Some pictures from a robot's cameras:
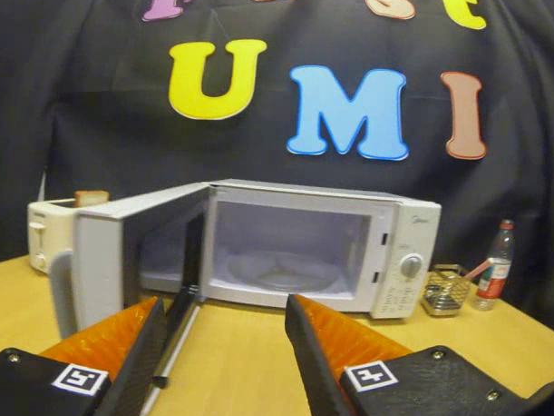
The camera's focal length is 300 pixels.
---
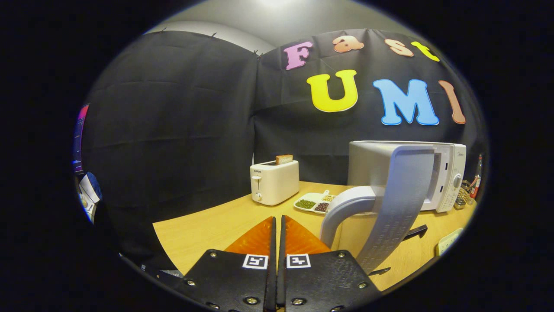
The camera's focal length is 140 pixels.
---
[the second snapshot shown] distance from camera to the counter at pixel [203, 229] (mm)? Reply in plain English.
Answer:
Approximately 327 mm.
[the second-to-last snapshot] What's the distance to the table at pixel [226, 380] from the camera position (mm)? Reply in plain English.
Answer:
Roughly 294 mm.
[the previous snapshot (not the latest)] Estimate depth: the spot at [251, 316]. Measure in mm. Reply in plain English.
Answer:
It's 463 mm away.
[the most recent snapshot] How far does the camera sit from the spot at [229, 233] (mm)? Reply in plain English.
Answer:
313 mm.
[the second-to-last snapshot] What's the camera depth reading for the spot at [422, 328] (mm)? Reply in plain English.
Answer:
Maybe 442 mm.
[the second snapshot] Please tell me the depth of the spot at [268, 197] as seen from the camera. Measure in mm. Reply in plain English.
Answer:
Roughly 485 mm.
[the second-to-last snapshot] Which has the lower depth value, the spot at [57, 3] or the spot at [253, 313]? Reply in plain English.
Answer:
The spot at [253, 313] is nearer the lens.
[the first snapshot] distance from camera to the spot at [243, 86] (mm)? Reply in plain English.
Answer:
That's 778 mm.
